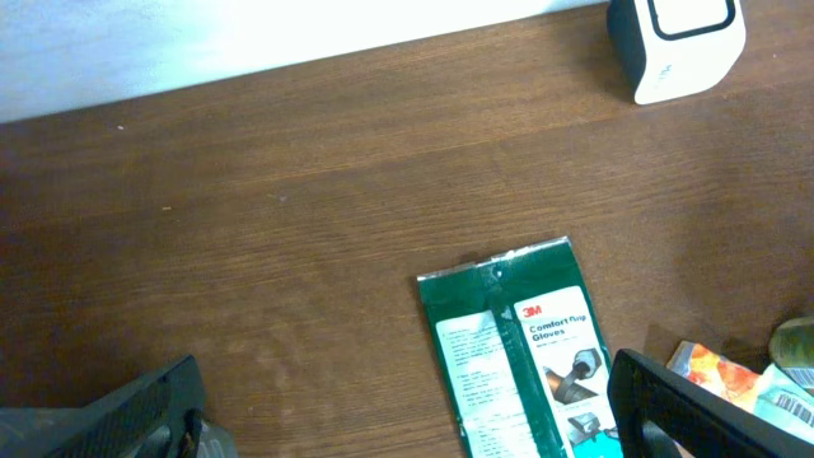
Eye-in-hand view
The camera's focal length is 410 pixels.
Work out how far the gripper fingertips are from the barcode at pixel (786, 402). 363 millimetres
Depth of the green-and-white pack from the viewer? 341 millimetres
how far is the green-and-white pack off the gripper centerline, left or right? right: 97 millimetres
